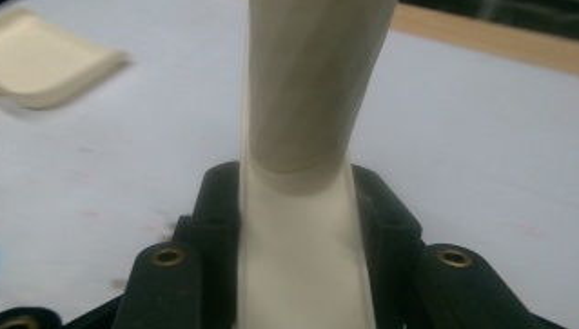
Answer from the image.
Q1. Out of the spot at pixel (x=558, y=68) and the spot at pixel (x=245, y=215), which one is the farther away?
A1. spot at pixel (x=558, y=68)

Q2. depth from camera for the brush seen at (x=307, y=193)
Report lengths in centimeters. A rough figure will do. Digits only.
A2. 9

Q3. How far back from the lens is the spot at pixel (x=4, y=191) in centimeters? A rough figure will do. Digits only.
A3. 26

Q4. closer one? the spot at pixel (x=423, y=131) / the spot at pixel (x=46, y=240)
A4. spot at pixel (x=46, y=240)

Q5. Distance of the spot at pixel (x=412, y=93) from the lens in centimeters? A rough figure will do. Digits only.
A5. 34

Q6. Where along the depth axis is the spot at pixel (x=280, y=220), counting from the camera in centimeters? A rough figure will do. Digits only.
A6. 9

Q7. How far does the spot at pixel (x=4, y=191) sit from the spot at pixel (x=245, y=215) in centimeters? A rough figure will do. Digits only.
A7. 26

